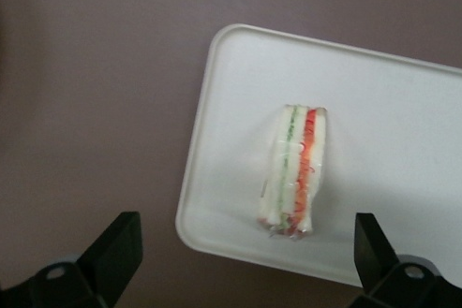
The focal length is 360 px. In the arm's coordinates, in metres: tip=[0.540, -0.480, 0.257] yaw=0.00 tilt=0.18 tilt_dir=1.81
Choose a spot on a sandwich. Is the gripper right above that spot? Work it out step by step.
Sandwich: at (295, 170)
Spot straight below the gripper: (274, 152)
Gap right in the picture: about 0.022 m
Gap up in the picture: about -0.015 m
Picture right, in the arm's axes = (cos(yaw), sin(yaw)) = (cos(0.00), sin(0.00)) = (1.000, 0.000)
Picture up, in the arm's axes = (-sin(yaw), cos(yaw)) = (0.000, 1.000)
Move = gap right * picture right + gap up * picture up = 0.022 * (1.000, 0.000) + (-0.015) * (0.000, 1.000) = (0.022, -0.015) m
Target = tip + move = (0.540, -0.480) + (0.022, -0.015) = (0.562, -0.495) m
Distance to move = sqrt(0.022^2 + (-0.015)^2) = 0.027 m
Lined up (within 0.02 m)? 0.027 >= 0.02, so no
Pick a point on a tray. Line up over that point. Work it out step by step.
Tray: at (426, 153)
Spot straight below the gripper: (274, 152)
Gap right in the picture: about 0.169 m
Gap up in the picture: about -0.007 m
Picture right, in the arm's axes = (cos(yaw), sin(yaw)) = (cos(0.00), sin(0.00)) = (1.000, 0.000)
Picture up, in the arm's axes = (-sin(yaw), cos(yaw)) = (0.000, 1.000)
Move = gap right * picture right + gap up * picture up = 0.169 * (1.000, 0.000) + (-0.007) * (0.000, 1.000) = (0.169, -0.007) m
Target = tip + move = (0.540, -0.480) + (0.169, -0.007) = (0.709, -0.487) m
Distance to move = sqrt(0.169^2 + (-0.007)^2) = 0.169 m
Lined up already (within 0.02 m)? 0.169 >= 0.02, so no
